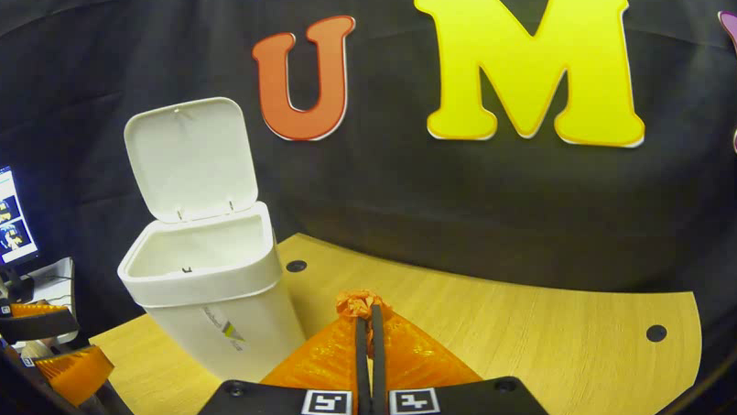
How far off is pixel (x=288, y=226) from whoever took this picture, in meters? 0.834
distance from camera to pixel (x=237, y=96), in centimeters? 71.1
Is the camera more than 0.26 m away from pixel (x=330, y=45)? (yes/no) Yes.
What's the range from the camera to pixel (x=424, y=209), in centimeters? 57.2
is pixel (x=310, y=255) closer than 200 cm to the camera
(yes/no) Yes.
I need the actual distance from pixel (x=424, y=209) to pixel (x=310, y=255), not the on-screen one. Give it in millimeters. 362
